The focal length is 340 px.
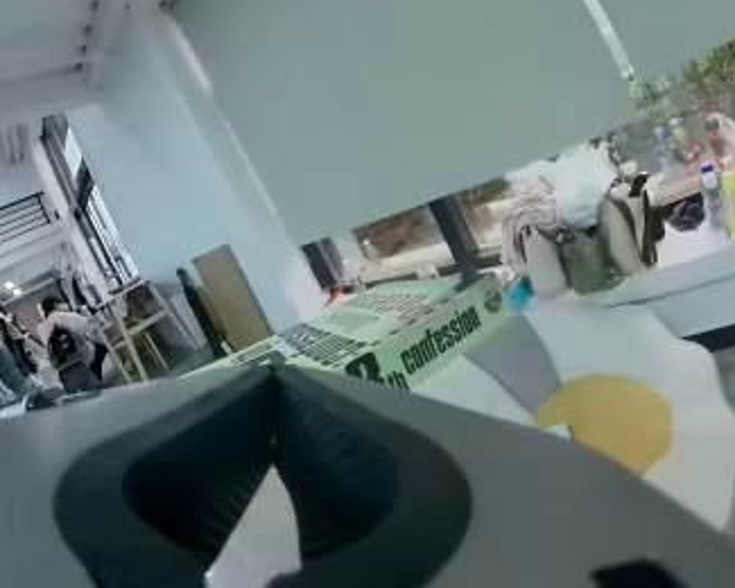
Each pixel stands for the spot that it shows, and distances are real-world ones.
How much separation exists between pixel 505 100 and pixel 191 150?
168.6 centimetres

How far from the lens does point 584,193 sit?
964 mm

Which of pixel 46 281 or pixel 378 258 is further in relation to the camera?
pixel 46 281

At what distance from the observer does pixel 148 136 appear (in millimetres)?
1848

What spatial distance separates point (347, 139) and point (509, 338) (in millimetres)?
1023

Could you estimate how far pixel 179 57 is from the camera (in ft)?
4.840

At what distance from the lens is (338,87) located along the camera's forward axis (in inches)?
50.50

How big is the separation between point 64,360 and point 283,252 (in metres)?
2.567

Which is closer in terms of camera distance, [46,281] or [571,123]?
[571,123]

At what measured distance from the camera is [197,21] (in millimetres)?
1361

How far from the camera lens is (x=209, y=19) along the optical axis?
4.352ft

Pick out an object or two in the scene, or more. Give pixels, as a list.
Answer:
- book (403, 324)

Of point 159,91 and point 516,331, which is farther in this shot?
point 159,91

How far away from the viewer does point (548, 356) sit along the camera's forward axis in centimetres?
110.5

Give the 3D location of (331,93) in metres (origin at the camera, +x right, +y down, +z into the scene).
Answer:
(-0.128, -0.866, 1.314)

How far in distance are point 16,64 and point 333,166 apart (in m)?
2.514

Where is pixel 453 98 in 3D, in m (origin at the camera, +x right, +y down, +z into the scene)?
(0.345, -0.686, 1.122)

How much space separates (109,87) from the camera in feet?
5.898
